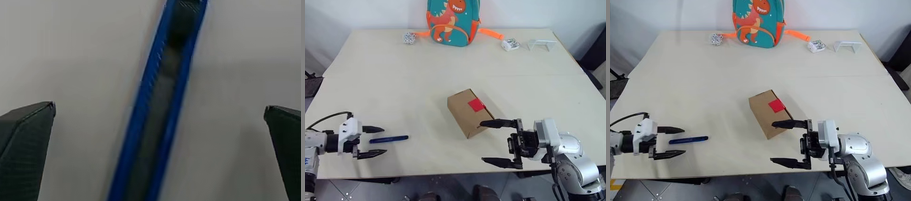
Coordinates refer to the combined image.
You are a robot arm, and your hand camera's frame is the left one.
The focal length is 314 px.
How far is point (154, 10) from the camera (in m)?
0.125
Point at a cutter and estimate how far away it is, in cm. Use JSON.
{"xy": [158, 110], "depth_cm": 10.3}
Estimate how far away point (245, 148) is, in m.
0.104
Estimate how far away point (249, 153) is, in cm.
10.3
